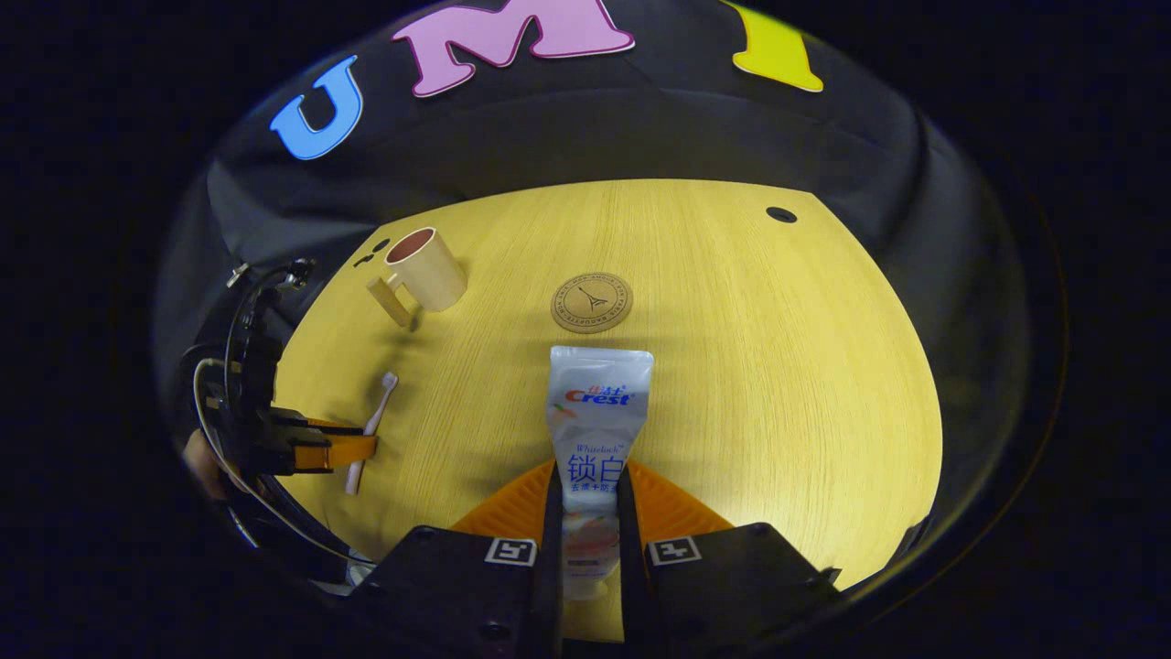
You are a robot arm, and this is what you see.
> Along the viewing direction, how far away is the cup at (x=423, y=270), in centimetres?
Roughly 29.8 centimetres.
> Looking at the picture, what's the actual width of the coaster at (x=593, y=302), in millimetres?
Roughly 85 millimetres.
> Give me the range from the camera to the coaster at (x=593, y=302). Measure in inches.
Roughly 12.3 inches.
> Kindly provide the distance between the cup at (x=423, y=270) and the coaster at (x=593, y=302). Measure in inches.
Roughly 8.0 inches.
